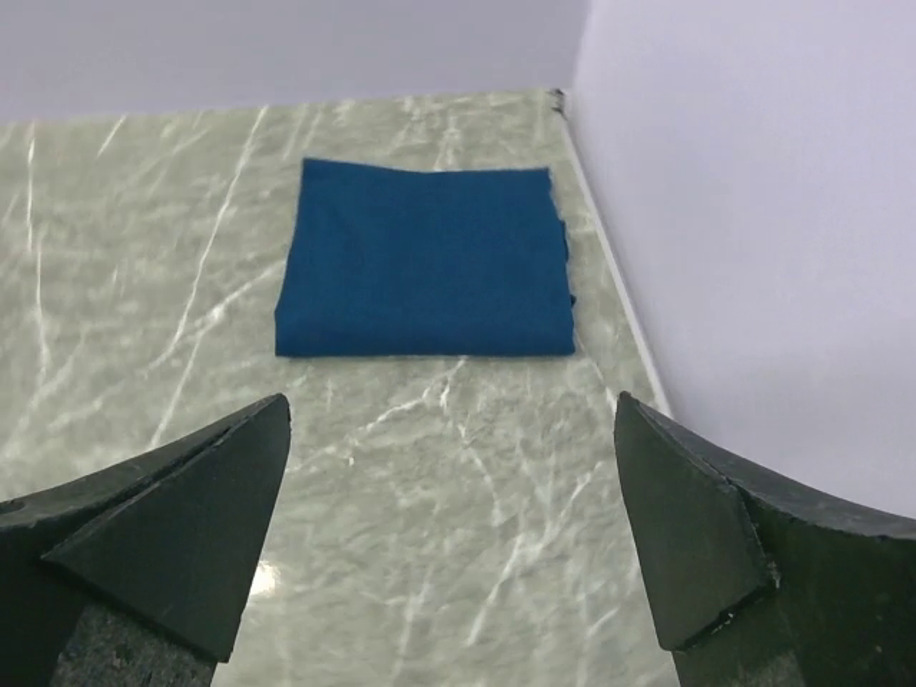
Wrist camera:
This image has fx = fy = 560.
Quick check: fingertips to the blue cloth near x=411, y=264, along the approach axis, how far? around 0.301 m
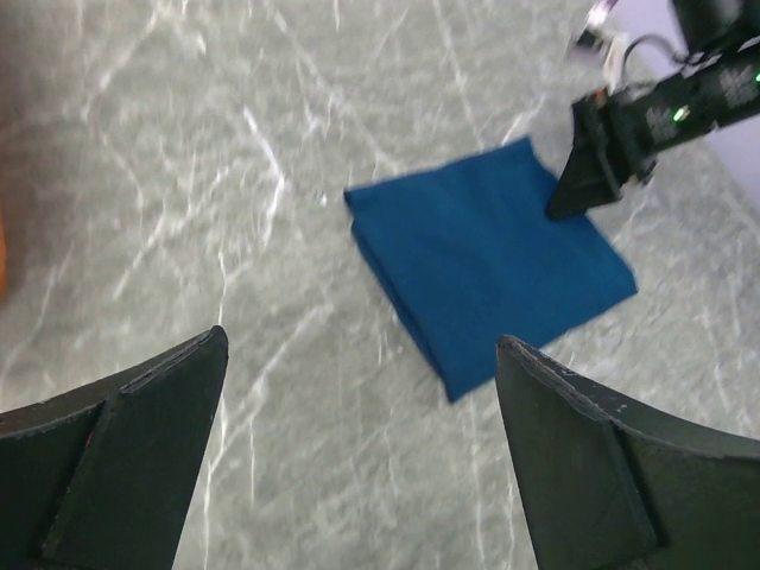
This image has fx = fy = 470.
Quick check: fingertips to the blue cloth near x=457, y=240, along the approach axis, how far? around 0.247 m
